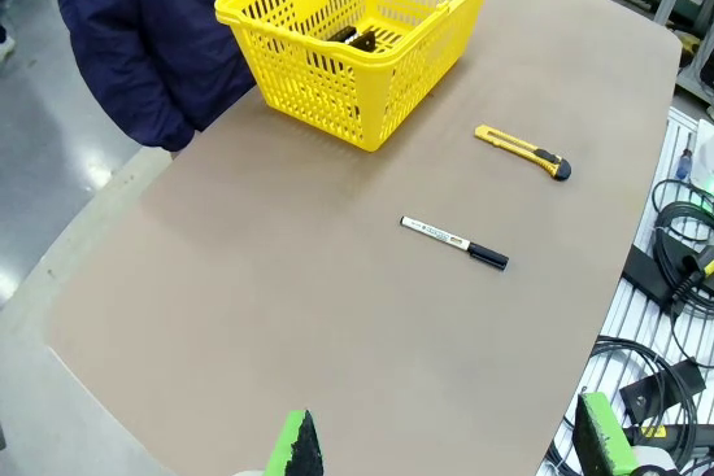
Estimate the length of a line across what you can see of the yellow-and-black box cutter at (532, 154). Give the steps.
True size ~ 14.4 cm
Edge pixels: (478, 126), (569, 174)
Size in the image = sqrt((569 - 478)**2 + (174 - 126)**2) = 103 px
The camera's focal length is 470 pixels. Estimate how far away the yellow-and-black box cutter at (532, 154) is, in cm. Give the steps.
Distance = focal length * true size / size in the image = 470 * 14.4 / 103 = 65.7 cm
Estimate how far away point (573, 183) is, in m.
0.619
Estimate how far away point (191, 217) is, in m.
0.550
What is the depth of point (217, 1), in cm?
46.9
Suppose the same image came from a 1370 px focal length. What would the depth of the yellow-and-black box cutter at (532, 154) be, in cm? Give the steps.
Distance = focal length * true size / size in the image = 1370 * 14.4 / 103 = 191.5 cm
